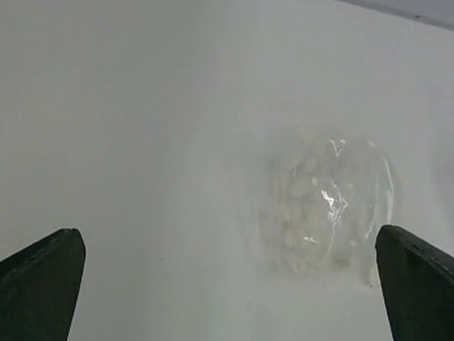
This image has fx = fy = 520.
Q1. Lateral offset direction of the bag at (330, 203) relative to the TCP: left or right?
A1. right

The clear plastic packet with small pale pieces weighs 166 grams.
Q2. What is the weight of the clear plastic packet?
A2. The clear plastic packet weighs 166 grams.

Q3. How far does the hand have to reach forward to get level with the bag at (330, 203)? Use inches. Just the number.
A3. 9.2

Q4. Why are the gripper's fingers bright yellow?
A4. The gripper's fingers are not yellow; they are black.

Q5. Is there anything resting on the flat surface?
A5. Yes, a small item is resting on it.

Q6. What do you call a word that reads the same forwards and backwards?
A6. A palindrome

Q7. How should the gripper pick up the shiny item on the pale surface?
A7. Gently, without tearing it

